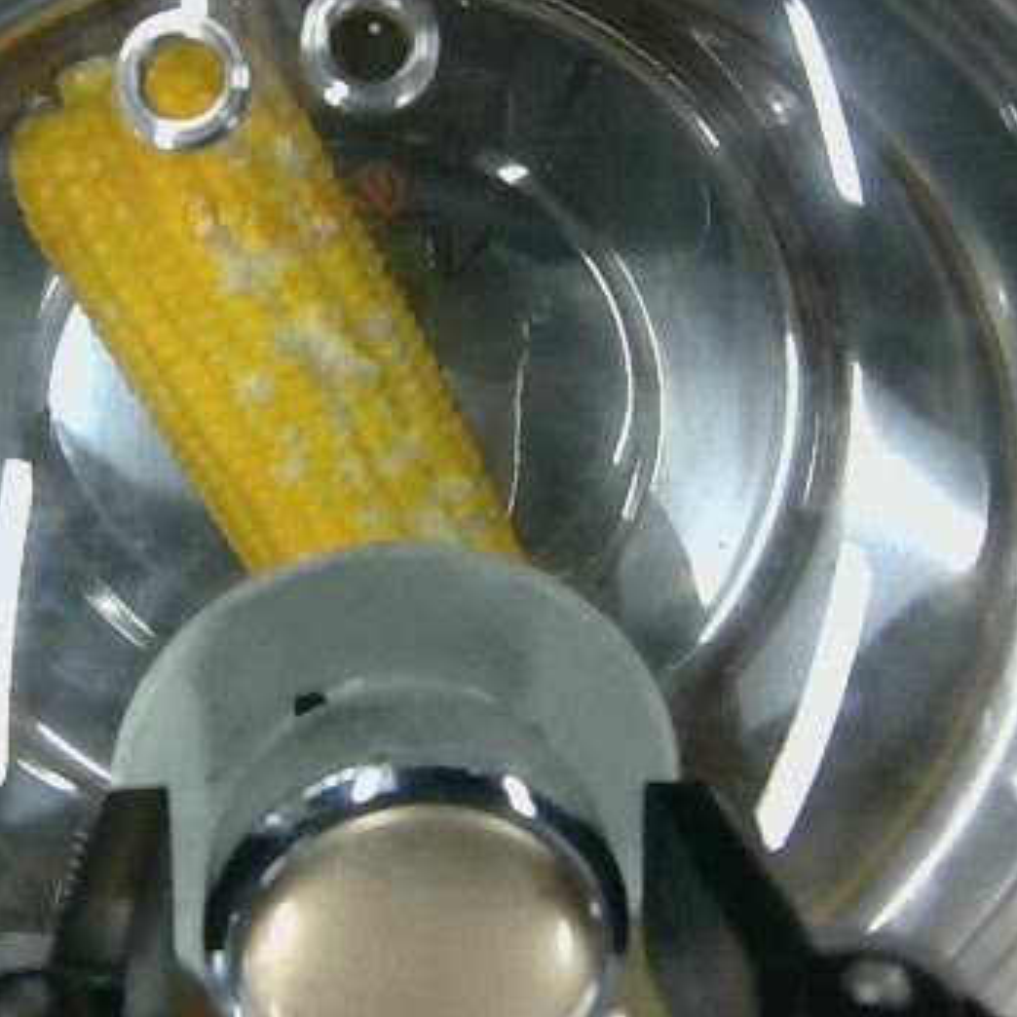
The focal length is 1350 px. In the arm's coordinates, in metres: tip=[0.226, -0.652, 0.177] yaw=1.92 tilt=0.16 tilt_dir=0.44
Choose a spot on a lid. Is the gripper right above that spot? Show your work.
Lid: at (781, 276)
Going straight down, the gripper lands at: (407, 863)
Error right in the picture ~ 0.081 m
Error up in the picture ~ 0.048 m
Picture right, in the arm's axes = (cos(yaw), sin(yaw)) = (cos(1.92), sin(1.92)) = (-0.342, 0.940)
Picture up, in the arm's axes = (-sin(yaw), cos(yaw)) = (-0.940, -0.342)
Move = error right * picture right + error up * picture up = 0.081 * (-0.342, 0.940) + 0.048 * (-0.940, -0.342) = (-0.073, 0.060) m
New position = tip + move = (0.226, -0.652) + (-0.073, 0.060) = (0.153, -0.592) m
Distance to move = sqrt((-0.073)**2 + 0.060**2) = 0.094 m
Lined up (within 0.02 m)? 0.094 >= 0.02, so no
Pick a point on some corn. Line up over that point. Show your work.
Corn: at (229, 279)
Going straight down, the gripper lands at: (407, 863)
Error right in the picture ~ -0.022 m
Error up in the picture ~ 0.055 m
Picture right, in the arm's axes = (cos(yaw), sin(yaw)) = (cos(1.92), sin(1.92)) = (-0.342, 0.940)
Picture up, in the arm's axes = (-sin(yaw), cos(yaw)) = (-0.940, -0.342)
Move = error right * picture right + error up * picture up = -0.022 * (-0.342, 0.940) + 0.055 * (-0.940, -0.342) = (-0.044, -0.039) m
New position = tip + move = (0.226, -0.652) + (-0.044, -0.039) = (0.182, -0.691) m
Distance to move = sqrt((-0.044)**2 + (-0.039)**2) = 0.059 m
Lined up already (within 0.02 m)? 0.059 >= 0.02, so no
